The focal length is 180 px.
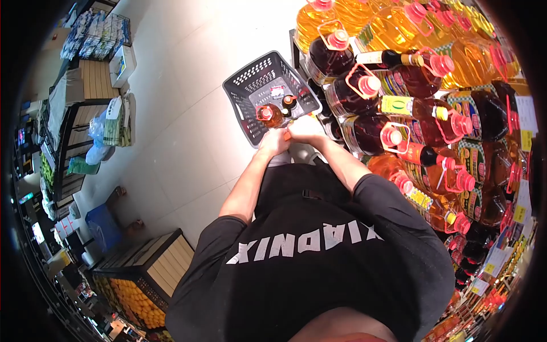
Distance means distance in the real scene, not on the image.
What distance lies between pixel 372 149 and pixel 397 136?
15.9cm

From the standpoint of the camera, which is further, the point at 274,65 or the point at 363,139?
the point at 274,65

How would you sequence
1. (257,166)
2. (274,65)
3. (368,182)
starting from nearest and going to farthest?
(368,182)
(257,166)
(274,65)

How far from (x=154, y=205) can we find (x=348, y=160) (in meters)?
2.151

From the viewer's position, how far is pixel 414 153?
41.2 cm

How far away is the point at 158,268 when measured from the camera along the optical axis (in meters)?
1.079

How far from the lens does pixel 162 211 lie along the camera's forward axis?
174.4 centimetres

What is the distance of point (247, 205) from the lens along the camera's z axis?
41.5 centimetres

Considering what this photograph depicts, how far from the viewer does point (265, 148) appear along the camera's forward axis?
1.802 feet

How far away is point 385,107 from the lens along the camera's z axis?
425 millimetres

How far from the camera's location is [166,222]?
5.700ft

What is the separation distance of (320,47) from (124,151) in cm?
239.3

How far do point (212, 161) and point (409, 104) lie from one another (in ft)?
4.837

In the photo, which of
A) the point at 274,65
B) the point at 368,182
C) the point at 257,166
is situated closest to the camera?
the point at 368,182

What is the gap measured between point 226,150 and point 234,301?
1.367 meters

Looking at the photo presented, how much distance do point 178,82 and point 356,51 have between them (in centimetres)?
151.2

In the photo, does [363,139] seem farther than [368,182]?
Yes

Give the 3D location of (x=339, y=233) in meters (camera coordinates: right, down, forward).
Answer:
(0.097, 0.086, 0.246)

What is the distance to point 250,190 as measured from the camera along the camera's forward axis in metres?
0.438

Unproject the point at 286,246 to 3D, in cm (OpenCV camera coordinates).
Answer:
(1.5, 10.5, 25.0)

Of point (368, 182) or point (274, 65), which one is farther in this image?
point (274, 65)

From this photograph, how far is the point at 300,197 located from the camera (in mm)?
432

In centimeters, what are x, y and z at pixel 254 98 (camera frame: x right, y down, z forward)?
(-16.9, -61.1, 125.9)
